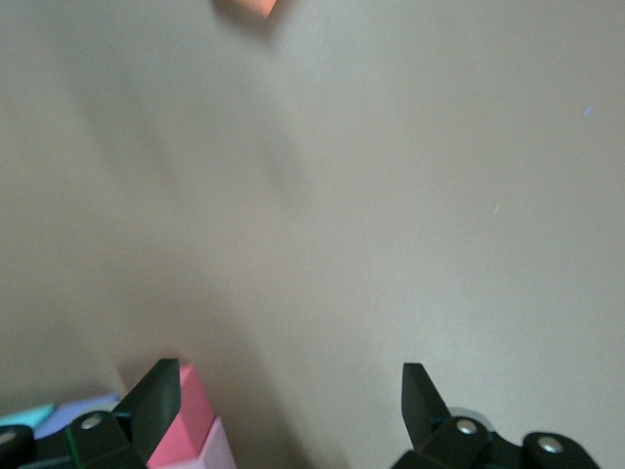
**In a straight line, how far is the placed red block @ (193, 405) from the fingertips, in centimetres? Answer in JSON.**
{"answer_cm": 22.6}

